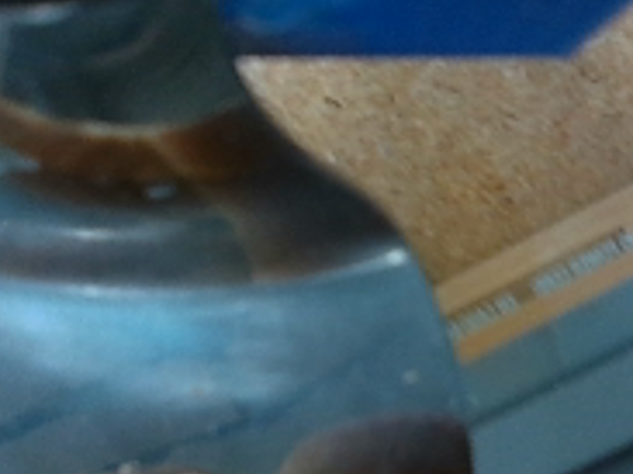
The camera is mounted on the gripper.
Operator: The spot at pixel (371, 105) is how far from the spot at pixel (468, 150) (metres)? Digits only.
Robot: 0.021
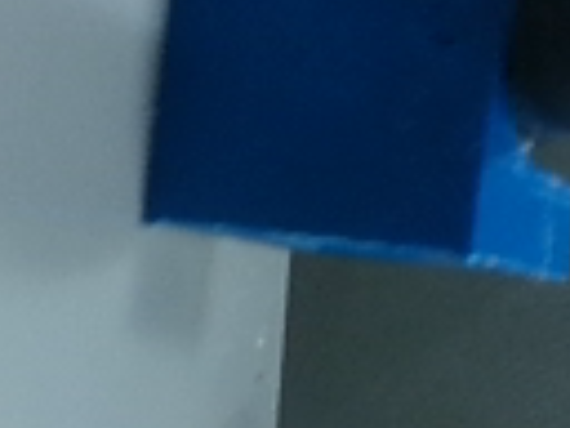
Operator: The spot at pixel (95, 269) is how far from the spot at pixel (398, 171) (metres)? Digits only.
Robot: 0.033
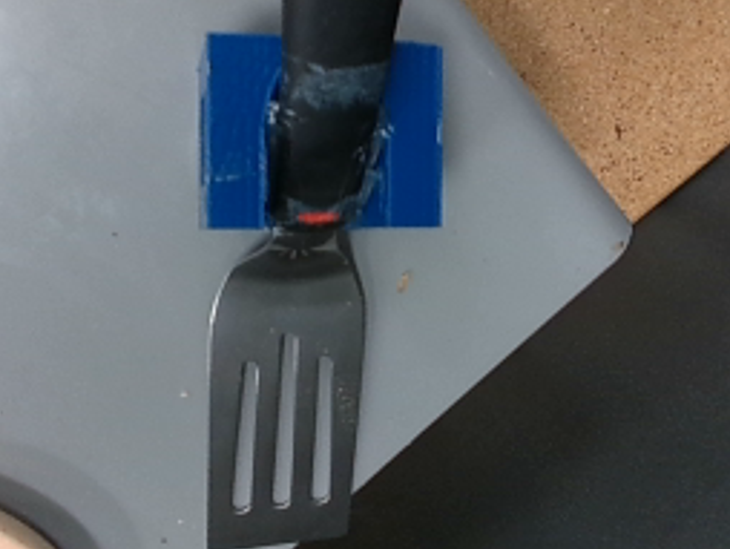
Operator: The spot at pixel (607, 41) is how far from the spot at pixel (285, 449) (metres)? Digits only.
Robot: 0.344
